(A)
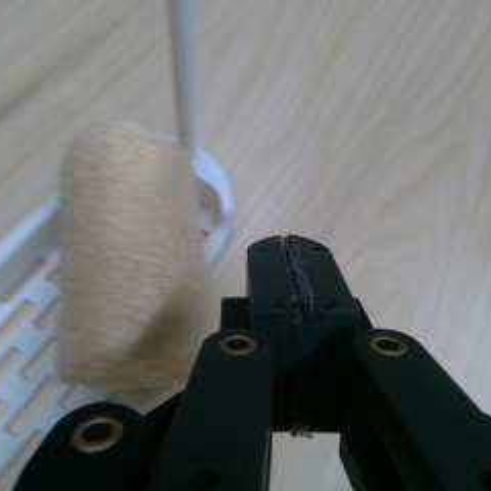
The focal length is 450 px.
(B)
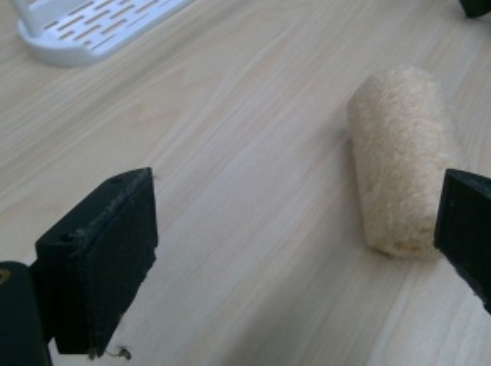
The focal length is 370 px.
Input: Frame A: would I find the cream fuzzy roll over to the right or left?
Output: Left.
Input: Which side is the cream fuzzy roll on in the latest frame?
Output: Right.
